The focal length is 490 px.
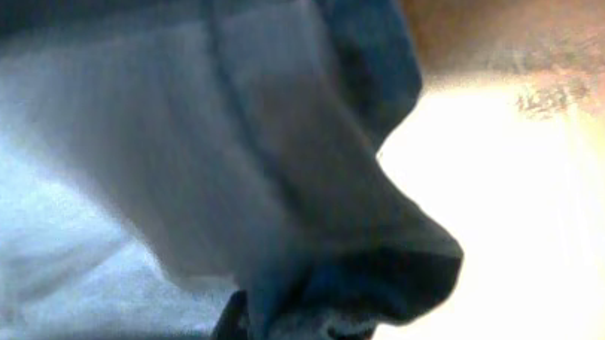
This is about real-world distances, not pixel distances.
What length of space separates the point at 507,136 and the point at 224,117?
6.1cm

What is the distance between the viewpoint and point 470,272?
0.127 m

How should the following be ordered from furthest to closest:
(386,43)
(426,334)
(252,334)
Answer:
(426,334), (386,43), (252,334)

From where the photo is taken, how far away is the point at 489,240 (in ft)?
0.396

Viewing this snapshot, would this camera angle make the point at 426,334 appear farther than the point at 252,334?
Yes

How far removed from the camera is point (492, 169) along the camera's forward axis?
111mm

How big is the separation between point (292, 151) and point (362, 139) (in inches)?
0.62

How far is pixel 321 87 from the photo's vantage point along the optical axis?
10.3 cm

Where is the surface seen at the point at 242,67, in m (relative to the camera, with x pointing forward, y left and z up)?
(0.102, 0.013, 0.022)

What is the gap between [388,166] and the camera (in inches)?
4.57

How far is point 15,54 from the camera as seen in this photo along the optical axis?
0.368ft

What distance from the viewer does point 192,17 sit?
100 mm

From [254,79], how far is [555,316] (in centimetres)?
9.6

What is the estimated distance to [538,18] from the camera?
9.2 centimetres

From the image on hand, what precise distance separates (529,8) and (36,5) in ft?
0.348

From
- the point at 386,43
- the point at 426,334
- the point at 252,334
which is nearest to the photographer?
the point at 252,334

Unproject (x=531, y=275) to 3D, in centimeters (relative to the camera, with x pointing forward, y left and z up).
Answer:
(12.3, -5.5, -2.5)

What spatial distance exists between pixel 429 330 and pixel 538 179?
5.6 centimetres

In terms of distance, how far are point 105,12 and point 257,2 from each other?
3.6cm

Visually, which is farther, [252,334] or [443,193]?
[443,193]

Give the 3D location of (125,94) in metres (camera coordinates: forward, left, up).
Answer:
(0.112, 0.042, 0.018)

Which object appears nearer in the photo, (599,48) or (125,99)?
(599,48)

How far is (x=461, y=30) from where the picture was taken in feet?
0.315
